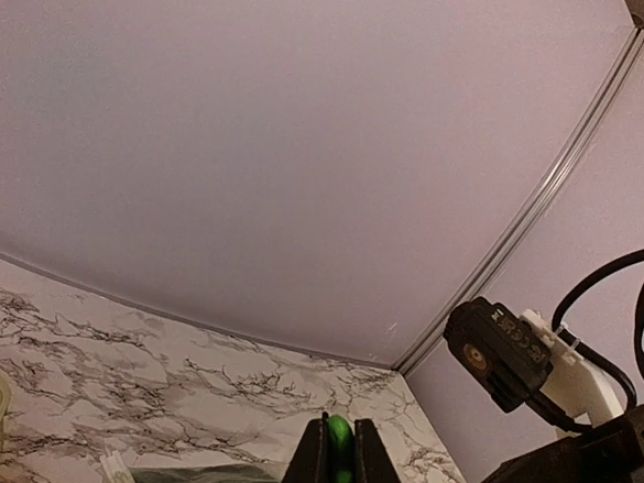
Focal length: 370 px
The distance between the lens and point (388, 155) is 51.7 cm.
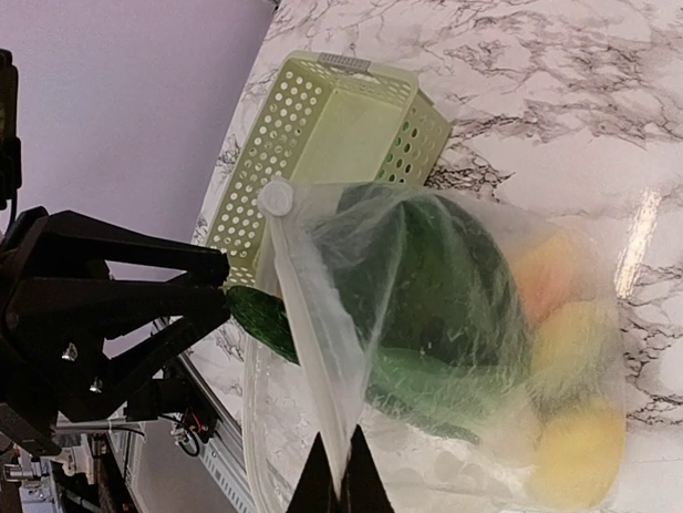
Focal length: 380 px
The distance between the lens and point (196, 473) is 57.3 cm.
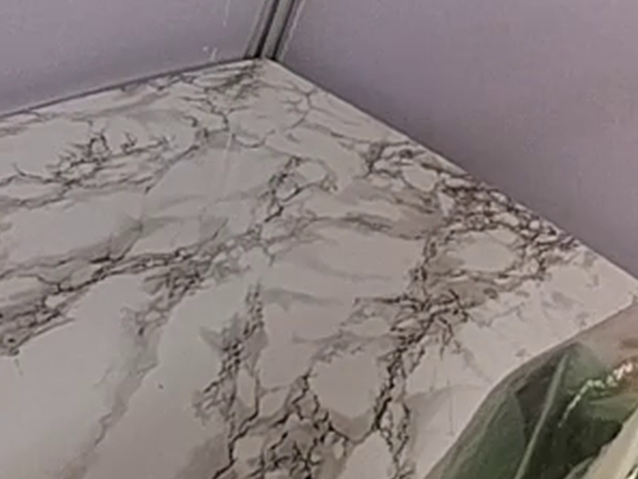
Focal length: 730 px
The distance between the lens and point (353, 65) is 84.5 cm.
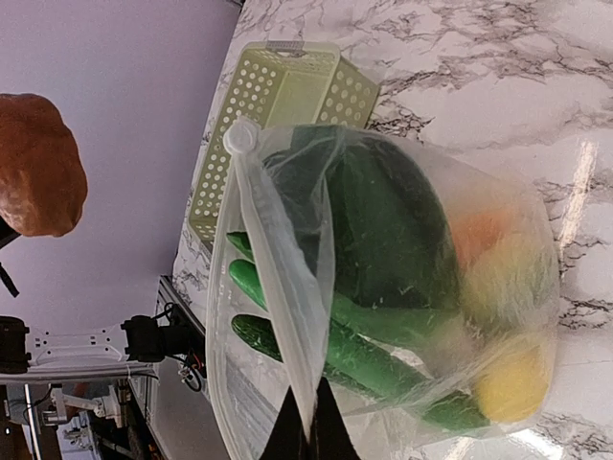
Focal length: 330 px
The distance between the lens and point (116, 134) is 63.0 cm.
